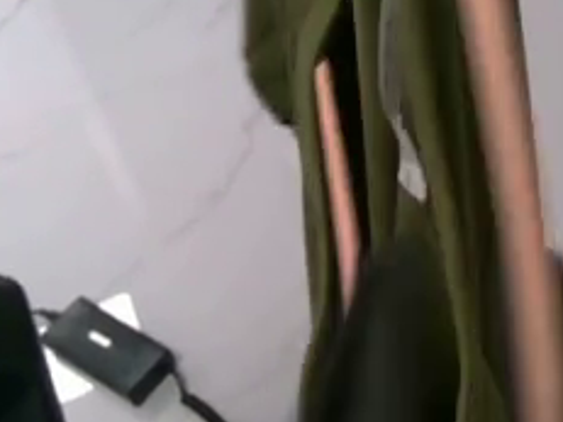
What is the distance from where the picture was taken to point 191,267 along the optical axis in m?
1.421

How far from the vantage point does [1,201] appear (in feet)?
5.228

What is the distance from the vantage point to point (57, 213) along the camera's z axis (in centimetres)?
154.9

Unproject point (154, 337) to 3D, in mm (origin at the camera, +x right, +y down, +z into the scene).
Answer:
(-206, 213, 1338)

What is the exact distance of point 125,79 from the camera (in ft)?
5.822

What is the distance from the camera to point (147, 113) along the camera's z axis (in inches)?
66.78

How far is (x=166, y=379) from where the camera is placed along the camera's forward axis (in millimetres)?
1282

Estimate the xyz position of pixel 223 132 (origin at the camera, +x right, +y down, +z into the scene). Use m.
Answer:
(-0.109, -0.155, 1.631)

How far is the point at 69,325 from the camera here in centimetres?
134.3

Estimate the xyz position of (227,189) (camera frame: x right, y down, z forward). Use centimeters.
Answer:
(-9.4, -4.0, 153.1)

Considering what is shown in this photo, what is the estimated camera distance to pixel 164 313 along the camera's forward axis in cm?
136.7

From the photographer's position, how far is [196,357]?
4.264 ft
